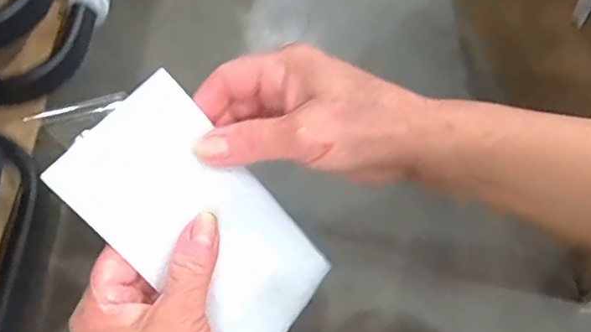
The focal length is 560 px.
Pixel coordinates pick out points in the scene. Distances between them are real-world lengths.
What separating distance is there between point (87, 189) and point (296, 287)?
12.2cm

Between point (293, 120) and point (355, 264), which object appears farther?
point (355, 264)

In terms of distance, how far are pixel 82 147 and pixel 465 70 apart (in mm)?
685

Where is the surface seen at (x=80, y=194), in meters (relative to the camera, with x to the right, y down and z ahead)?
(-0.097, 0.013, 0.250)

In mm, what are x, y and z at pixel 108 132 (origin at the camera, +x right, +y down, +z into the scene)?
(-87, -16, 258)

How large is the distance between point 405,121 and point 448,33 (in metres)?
0.645

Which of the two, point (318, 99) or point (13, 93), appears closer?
point (318, 99)

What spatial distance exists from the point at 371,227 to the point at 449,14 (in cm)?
38.4

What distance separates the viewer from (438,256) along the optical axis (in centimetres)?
67.1

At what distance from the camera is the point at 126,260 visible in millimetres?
258

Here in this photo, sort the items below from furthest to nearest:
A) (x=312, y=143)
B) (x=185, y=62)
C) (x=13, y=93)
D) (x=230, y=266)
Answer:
(x=185, y=62) → (x=13, y=93) → (x=230, y=266) → (x=312, y=143)

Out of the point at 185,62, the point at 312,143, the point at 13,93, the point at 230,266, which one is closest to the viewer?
the point at 312,143

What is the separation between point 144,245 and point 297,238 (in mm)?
84

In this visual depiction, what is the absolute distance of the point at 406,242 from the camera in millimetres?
670

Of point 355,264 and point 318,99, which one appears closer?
point 318,99

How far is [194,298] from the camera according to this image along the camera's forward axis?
248mm

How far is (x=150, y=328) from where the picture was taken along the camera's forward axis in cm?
23.6

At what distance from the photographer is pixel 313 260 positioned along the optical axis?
310mm

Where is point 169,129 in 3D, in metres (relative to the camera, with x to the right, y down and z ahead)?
(-0.061, -0.018, 0.271)

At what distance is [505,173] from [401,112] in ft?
0.200

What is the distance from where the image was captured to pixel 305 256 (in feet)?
1.011

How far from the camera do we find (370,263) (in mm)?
666

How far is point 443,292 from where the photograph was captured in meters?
0.665
